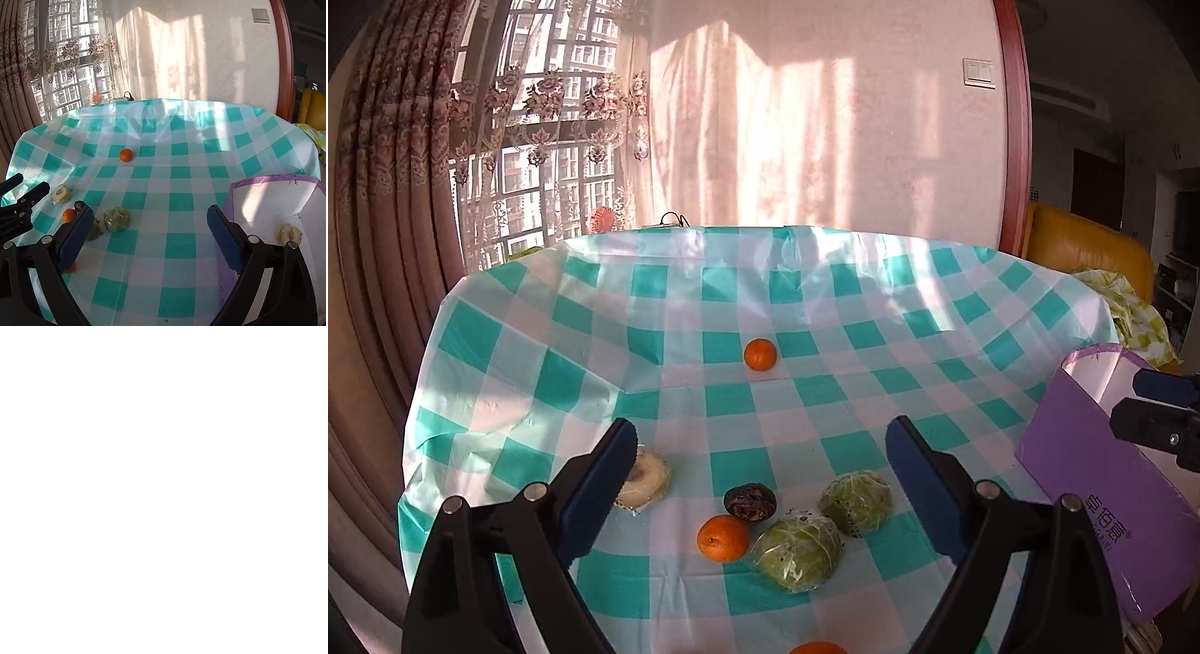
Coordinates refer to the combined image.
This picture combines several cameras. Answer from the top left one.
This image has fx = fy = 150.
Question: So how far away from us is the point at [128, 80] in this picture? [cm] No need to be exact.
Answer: 108 cm

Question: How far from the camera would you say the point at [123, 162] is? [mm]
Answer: 501 mm

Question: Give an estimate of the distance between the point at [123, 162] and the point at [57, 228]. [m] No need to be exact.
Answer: 0.30 m

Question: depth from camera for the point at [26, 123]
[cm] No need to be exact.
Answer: 67 cm

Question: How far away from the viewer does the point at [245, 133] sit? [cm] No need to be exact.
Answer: 48 cm

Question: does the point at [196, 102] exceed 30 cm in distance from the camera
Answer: yes

